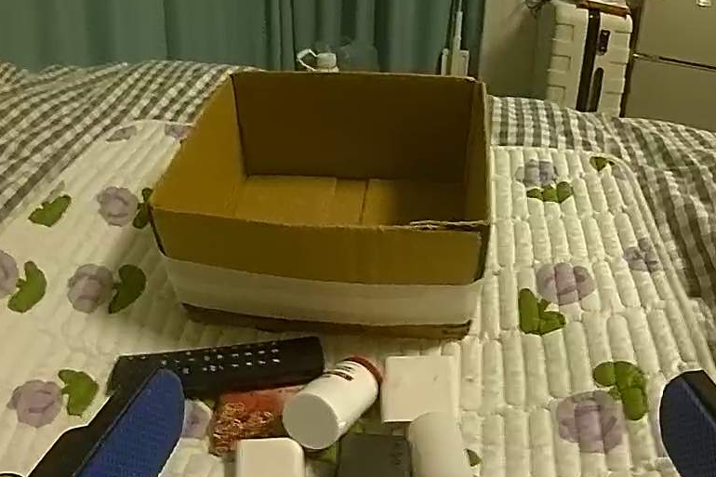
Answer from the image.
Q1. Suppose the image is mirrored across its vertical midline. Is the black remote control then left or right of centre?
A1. right

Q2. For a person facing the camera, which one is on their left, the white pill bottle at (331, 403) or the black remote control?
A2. the white pill bottle

